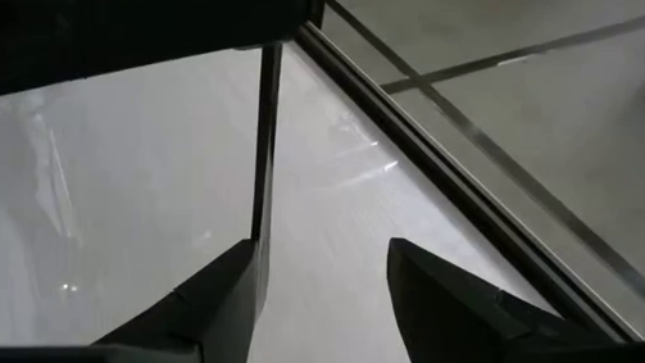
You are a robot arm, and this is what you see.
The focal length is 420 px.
Pixel [99, 273] and pixel [208, 59]: how much farther off is the second one? Answer in mm. Leave out the unit.

176

Pixel [431, 198] and pixel [637, 318]: how much farther off is the second one? Answer in mm. Leave out the unit.

950

Pixel [153, 299] and pixel [437, 249]: how much farther off is the second one? Answer in mm. Leave out the unit.

65

What's the straight distance from pixel [153, 299] over to pixel [99, 273]? Answer in mm. Leave out the unit.

43

